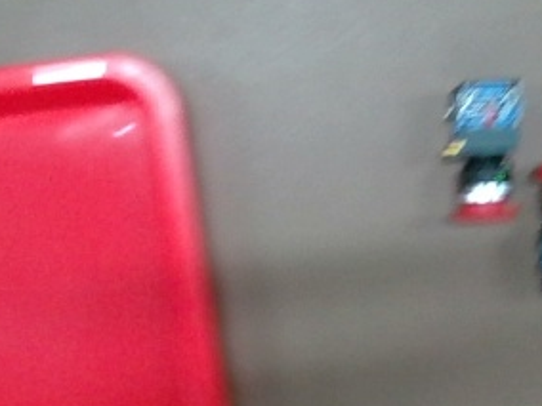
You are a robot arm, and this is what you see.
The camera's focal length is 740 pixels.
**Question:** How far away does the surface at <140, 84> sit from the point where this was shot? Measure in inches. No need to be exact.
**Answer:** 17 in

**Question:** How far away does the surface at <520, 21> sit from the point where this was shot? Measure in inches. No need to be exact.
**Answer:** 17 in

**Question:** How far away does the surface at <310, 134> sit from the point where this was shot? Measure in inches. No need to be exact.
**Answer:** 18 in

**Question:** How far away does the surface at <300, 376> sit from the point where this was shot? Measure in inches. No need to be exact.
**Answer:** 18 in

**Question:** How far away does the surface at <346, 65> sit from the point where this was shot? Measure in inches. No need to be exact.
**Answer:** 18 in

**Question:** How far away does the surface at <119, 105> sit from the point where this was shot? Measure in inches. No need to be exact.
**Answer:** 18 in

